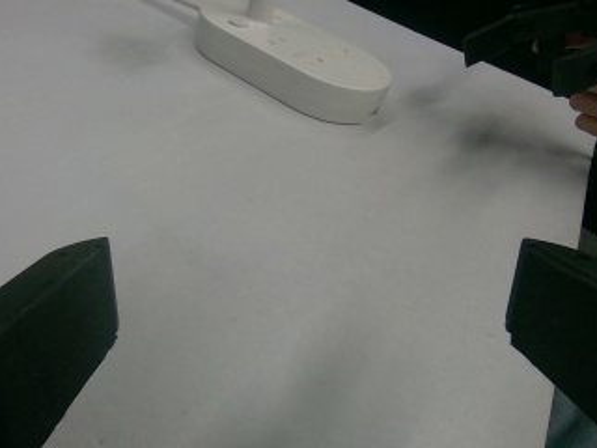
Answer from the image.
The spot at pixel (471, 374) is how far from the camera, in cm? 18.7cm.
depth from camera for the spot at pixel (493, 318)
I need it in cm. That's 21.6cm.
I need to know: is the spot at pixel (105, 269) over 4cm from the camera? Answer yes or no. Yes.
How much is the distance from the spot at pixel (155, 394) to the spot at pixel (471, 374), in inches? About 5.4in, straight-line.
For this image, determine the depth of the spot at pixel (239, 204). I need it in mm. It's about 224mm away.
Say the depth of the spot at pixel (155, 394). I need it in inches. Looks like 5.6in.
